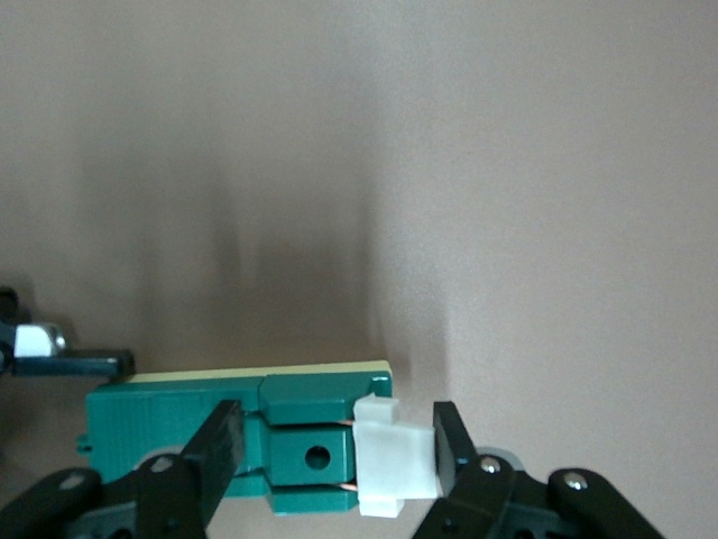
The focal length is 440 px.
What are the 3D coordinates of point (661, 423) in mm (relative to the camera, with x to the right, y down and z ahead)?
(143, 73, 205)

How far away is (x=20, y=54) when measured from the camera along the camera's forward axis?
19.0cm

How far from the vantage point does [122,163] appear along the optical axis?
192 mm

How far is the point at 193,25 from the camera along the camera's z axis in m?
0.193

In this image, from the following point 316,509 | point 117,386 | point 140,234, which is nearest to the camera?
point 316,509

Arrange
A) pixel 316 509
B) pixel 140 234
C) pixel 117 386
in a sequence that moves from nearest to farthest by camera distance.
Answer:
pixel 316 509, pixel 117 386, pixel 140 234

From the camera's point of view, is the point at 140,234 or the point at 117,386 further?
the point at 140,234

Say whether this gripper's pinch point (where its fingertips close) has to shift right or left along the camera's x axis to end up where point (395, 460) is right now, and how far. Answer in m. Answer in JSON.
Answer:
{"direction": "right", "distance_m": 0.022}

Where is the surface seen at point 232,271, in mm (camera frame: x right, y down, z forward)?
(-58, 0, 195)

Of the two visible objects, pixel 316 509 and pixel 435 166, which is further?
pixel 435 166

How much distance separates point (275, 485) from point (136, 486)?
6.1 centimetres

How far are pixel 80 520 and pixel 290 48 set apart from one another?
0.187 meters

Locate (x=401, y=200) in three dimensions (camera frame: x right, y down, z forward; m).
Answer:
(0.018, -0.032, 0.198)

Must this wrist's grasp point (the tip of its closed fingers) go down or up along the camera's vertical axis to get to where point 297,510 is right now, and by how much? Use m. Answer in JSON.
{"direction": "down", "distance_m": 0.024}

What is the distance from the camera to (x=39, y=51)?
7.48 inches

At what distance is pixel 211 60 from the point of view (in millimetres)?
193

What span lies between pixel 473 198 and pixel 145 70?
159 mm

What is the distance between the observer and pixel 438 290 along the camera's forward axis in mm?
199

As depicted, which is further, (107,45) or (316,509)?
(107,45)

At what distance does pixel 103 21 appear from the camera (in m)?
0.191

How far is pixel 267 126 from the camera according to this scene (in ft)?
0.639

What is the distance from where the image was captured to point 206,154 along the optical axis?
19.4cm

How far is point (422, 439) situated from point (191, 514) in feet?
0.256

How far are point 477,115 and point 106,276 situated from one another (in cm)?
18.3

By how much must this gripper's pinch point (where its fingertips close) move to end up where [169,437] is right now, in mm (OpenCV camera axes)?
(-63, 4, 1)

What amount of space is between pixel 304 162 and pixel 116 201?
0.282ft

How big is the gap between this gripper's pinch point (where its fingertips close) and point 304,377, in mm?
25
